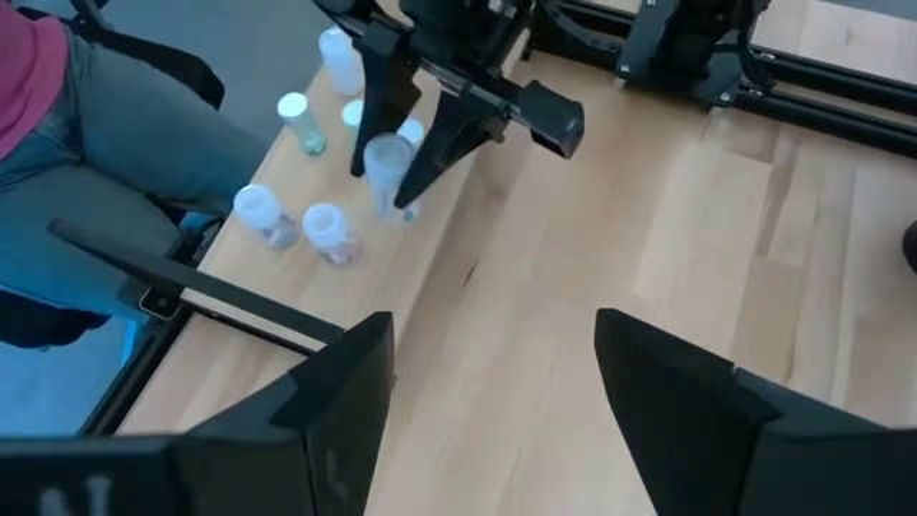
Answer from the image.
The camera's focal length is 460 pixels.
Right now, the white bottle seen at (325,228) is 287 millimeters from the gripper tips.
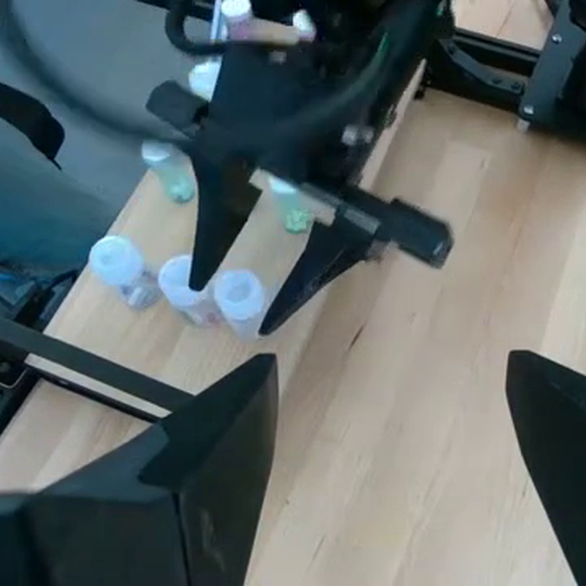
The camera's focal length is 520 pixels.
Right now, the white bottle seen at (176,293) is 286 millimeters from the gripper tips.
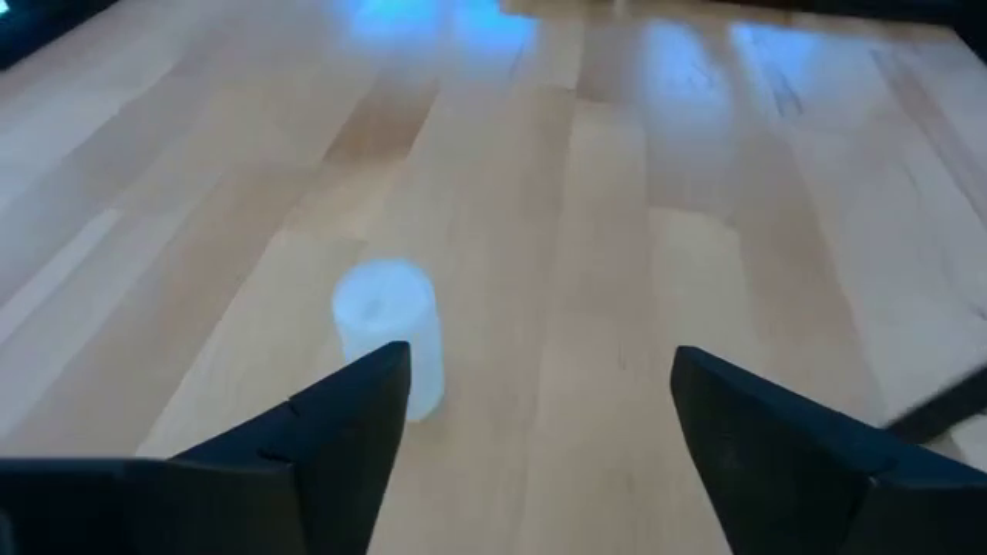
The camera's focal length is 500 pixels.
Right now, the white bottle is 61 millimeters from the gripper tips.
